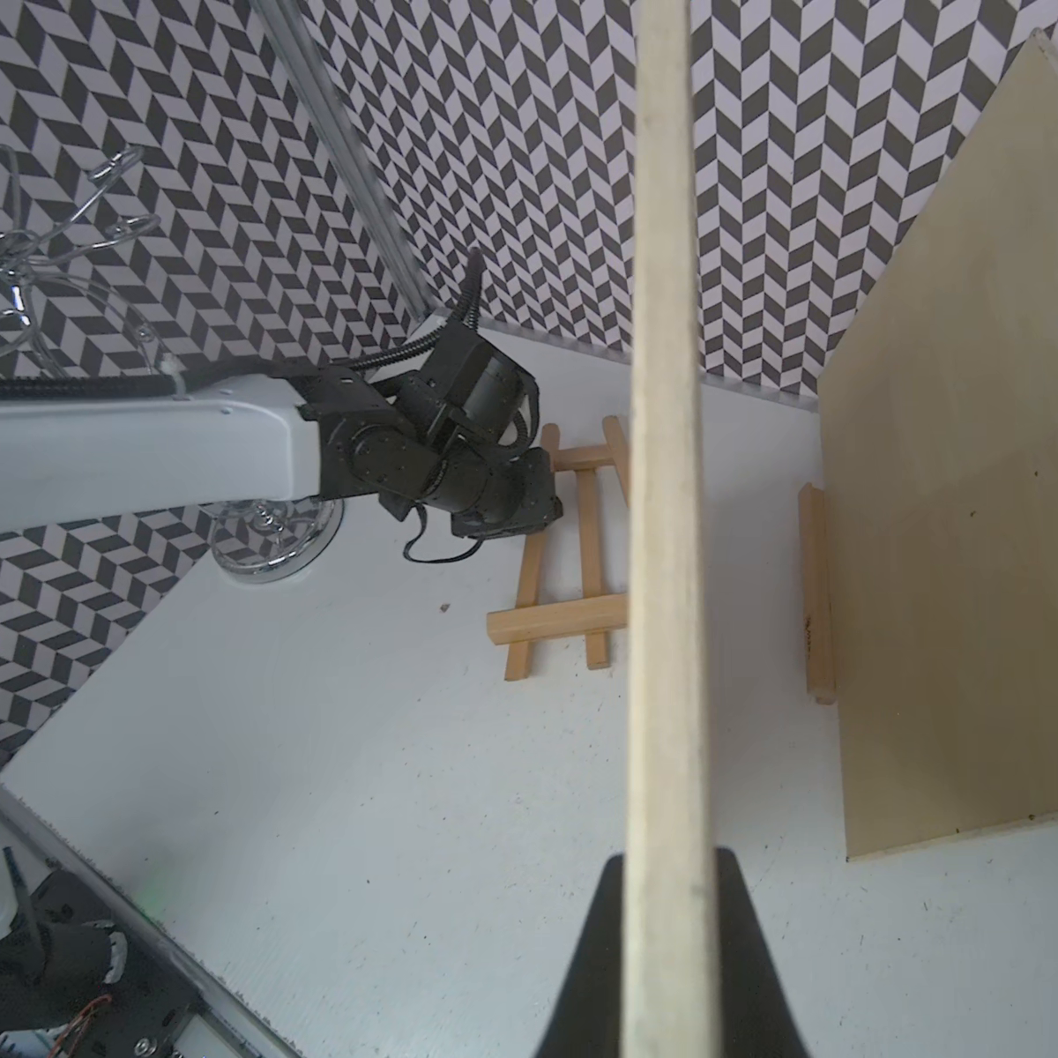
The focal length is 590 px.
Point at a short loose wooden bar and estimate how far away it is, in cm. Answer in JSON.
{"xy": [815, 595], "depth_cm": 53.7}
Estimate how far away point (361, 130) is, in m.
0.72
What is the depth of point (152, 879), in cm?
50.2
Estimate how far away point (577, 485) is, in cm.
65.9
